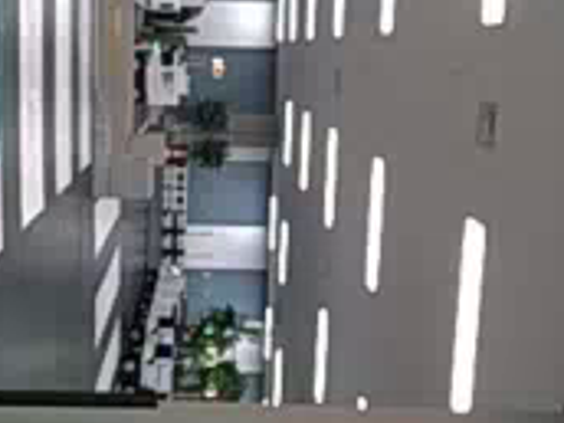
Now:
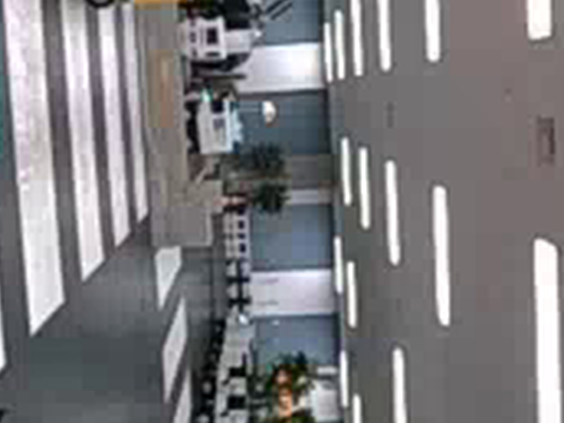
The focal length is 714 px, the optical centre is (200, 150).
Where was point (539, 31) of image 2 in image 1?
[491, 17]
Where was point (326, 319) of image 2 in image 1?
[256, 275]
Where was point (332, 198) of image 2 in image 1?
[272, 158]
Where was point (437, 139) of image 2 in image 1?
[381, 111]
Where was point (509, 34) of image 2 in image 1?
[462, 17]
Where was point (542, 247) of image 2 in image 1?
[472, 225]
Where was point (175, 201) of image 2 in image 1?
[118, 151]
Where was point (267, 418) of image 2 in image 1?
[192, 367]
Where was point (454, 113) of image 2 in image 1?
[400, 87]
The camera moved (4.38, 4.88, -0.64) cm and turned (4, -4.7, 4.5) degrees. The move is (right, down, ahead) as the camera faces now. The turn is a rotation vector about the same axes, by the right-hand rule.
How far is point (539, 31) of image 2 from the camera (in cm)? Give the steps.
Match in image 1: (491, 17)
Lens distortion: small
Without the rotation = (491, 17) rotated by (-4, 4.7, -4.5) degrees = (548, 39)
Disparity in x = 548 - 539 = 9 px, too small to triangulate
Depth by eye ≈ 396.0 cm
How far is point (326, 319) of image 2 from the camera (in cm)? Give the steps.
Match in image 1: (256, 275)
Lens distortion: small
Without the rotation = (256, 275) rotated by (-4, 4.7, -4.5) degrees = (329, 321)
Disparity in x = 329 - 326 = 3 px, too small to triangulate
Depth by eye ≈ 1305.9 cm
